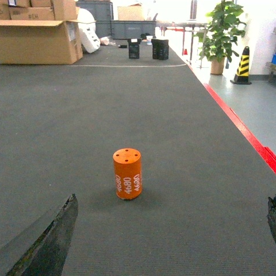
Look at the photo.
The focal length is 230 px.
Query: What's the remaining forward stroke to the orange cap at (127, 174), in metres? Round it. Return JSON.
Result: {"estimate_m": 0.22}
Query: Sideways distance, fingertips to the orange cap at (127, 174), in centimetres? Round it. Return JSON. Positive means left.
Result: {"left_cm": 5}
